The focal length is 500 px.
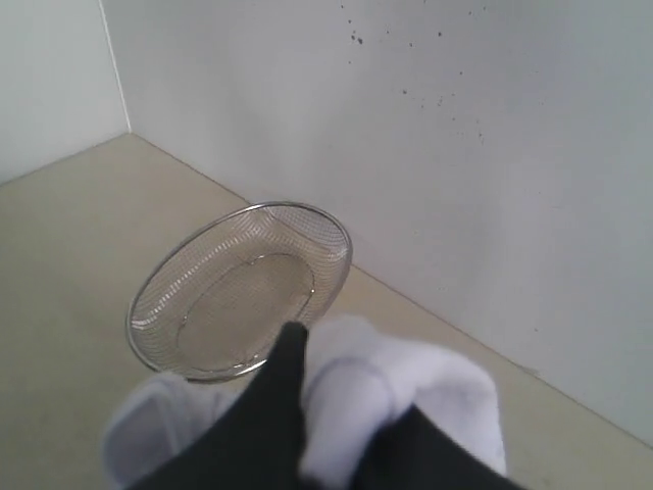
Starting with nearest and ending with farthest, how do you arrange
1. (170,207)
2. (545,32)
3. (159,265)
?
(545,32), (159,265), (170,207)

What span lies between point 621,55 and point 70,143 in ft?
2.929

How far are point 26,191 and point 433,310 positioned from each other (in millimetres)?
702

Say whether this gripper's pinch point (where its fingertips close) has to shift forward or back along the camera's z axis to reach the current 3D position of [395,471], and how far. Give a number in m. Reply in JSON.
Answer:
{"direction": "back", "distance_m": 0.058}

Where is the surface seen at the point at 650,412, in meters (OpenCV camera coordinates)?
(0.327, 0.190, 0.509)

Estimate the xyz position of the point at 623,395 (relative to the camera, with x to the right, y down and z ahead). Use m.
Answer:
(0.307, 0.176, 0.522)

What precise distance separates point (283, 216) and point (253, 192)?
8.5cm

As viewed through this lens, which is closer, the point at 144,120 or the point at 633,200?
the point at 633,200

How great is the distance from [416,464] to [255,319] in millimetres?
604

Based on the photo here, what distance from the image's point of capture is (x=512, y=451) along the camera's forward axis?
52.2cm

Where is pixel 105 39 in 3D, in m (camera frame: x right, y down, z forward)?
(-0.388, -0.327, 0.898)

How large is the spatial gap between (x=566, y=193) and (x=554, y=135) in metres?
0.056

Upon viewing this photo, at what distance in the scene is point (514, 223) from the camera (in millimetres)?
510

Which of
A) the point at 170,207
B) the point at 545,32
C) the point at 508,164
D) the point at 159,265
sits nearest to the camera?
the point at 545,32

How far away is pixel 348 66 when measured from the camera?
560 millimetres

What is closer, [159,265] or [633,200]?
[633,200]

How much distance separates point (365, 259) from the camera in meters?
0.707

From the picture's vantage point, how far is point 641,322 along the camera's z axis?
0.469 metres

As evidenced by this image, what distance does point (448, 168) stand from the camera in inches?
21.03

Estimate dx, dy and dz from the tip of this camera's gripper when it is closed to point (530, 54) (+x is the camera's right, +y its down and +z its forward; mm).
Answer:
(171, -173, 301)

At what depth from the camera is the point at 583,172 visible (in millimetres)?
438

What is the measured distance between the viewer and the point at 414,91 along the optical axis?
1.693ft

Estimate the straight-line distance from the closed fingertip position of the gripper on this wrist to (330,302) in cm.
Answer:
54.6

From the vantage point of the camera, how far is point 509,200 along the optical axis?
1.647 ft

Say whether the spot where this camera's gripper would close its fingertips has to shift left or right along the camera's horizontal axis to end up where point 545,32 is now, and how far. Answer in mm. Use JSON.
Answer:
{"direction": "right", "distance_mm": 176}

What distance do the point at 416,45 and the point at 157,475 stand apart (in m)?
0.487

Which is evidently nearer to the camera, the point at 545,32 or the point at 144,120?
the point at 545,32
